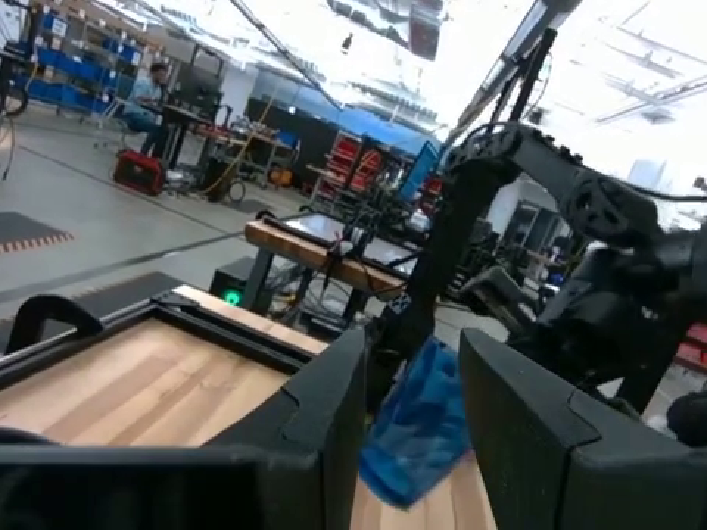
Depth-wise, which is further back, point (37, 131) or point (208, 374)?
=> It's point (37, 131).
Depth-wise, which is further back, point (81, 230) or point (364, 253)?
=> It's point (81, 230).
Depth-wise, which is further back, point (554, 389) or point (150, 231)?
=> It's point (150, 231).
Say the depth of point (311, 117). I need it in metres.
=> Maybe 5.78 m.
